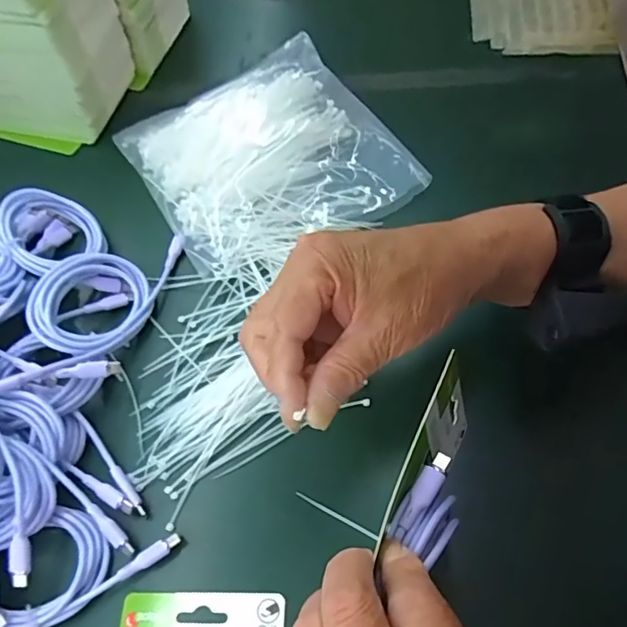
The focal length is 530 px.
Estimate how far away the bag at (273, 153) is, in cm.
45.4
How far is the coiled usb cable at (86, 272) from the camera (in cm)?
39.6
